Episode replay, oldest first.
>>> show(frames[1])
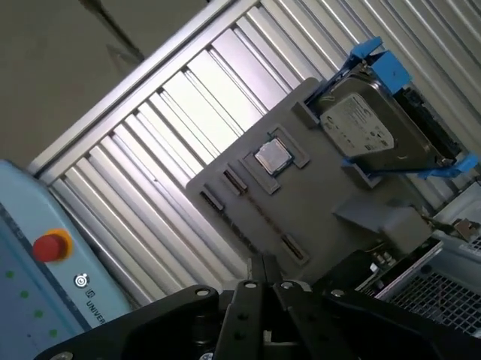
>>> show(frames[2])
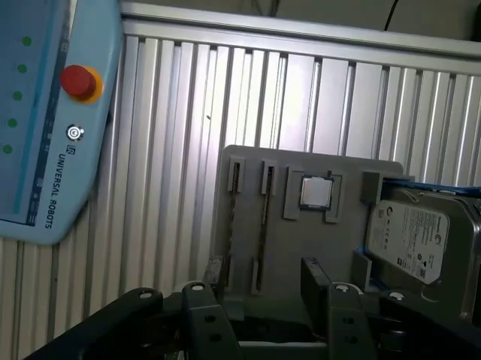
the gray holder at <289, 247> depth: 34 cm
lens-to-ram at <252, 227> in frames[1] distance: 36 cm
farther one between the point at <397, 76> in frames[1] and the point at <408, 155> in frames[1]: The point at <408, 155> in frames[1]
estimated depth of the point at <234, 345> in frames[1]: 7 cm
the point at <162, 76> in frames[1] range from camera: 36 cm
